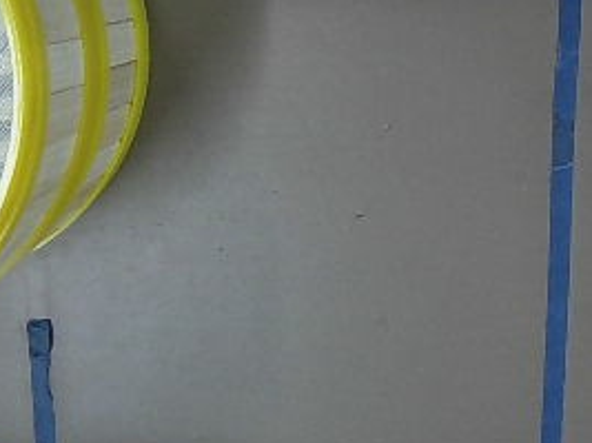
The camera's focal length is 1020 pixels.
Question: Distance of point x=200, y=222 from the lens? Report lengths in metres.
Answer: 0.497 metres

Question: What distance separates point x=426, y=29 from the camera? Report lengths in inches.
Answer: 17.9 inches

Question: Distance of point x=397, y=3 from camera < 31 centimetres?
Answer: nope

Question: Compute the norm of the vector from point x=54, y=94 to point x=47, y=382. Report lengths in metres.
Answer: 0.196 metres

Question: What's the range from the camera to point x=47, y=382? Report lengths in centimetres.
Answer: 53.1 centimetres

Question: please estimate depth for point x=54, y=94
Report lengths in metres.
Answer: 0.383 metres

